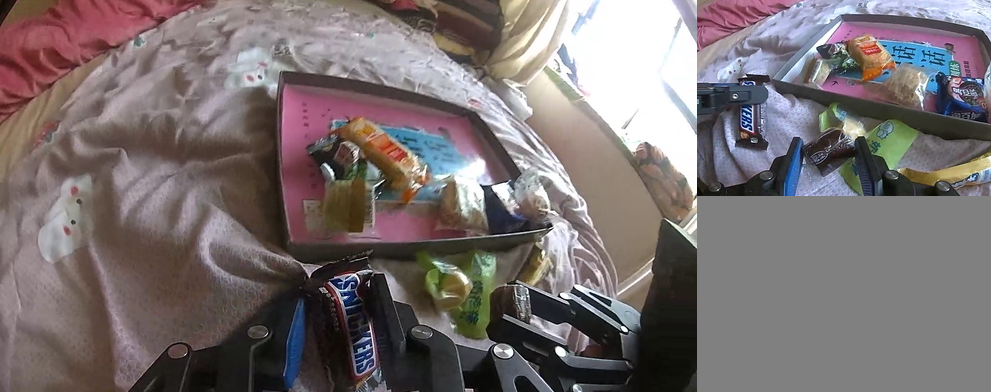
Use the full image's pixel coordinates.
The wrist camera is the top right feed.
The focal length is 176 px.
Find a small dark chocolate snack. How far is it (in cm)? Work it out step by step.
Location: (828, 149)
Opposite edges: (811, 163), (849, 137)
Apparent size = √((849 − 811)² + (163 − 137)²) = 46 px
True size ≈ 3.0 cm
Depth = focal length × true size / apparent size = 176 × 3.0 / 46 = 11.5 cm
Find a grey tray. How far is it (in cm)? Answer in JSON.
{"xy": [889, 106], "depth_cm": 15.6}
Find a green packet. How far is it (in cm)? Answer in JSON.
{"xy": [886, 139], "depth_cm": 15.1}
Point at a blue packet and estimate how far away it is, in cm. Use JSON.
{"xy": [963, 99], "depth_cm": 13.7}
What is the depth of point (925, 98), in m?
0.184
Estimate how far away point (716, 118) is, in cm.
20.3
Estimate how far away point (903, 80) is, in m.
0.174
